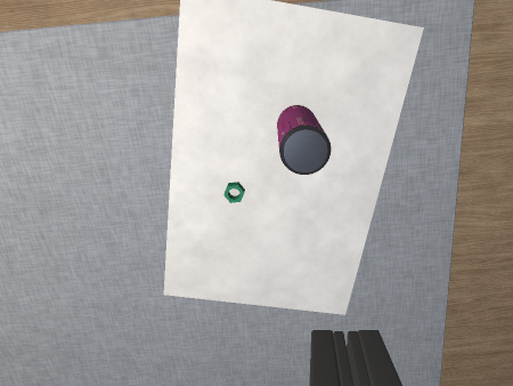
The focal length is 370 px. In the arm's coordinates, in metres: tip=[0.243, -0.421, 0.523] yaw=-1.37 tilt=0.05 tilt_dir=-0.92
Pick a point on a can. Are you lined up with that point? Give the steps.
Can: at (302, 141)
Going straight down, the gripper lands at: (283, 102)
Offset right in the image ≈ 0.014 m
Offset up in the image ≈ -0.019 m
Image right, in the arm's axes = (cos(yaw), sin(yaw)) = (cos(-1.37), sin(-1.37)) = (0.199, -0.980)
Image up, in the arm's axes = (-sin(yaw), cos(yaw)) = (0.980, 0.199)
Move = offset right · image right + offset up · image up = 0.014 · (0.199, -0.980) + (-0.019) · (0.980, 0.199) = (-0.016, -0.018) m
Target = tip + move = (0.243, -0.421) + (-0.016, -0.018) = (0.227, -0.439) m
Distance to move = √((-0.016)² + (-0.018)²) = 0.024 m
Lined up (within 0.02 m)? 0.024 ≥ 0.02, so no
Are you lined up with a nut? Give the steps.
Nut: at (234, 198)
Going straight down, the gripper lands at: (283, 102)
Offset right in the image ≈ -0.073 m
Offset up in the image ≈ -0.132 m
Image right, in the arm's axes = (cos(yaw), sin(yaw)) = (cos(-1.37), sin(-1.37)) = (0.199, -0.980)
Image up, in the arm's axes = (-sin(yaw), cos(yaw)) = (0.980, 0.199)
Move = offset right · image right + offset up · image up = -0.073 · (0.199, -0.980) + (-0.132) · (0.980, 0.199) = (-0.144, 0.045) m
Target = tip + move = (0.243, -0.421) + (-0.144, 0.045) = (0.099, -0.376) m
Distance to move = √((-0.144)² + 0.045²) = 0.151 m
Lined up (within 0.02 m)? 0.151 ≥ 0.02, so no
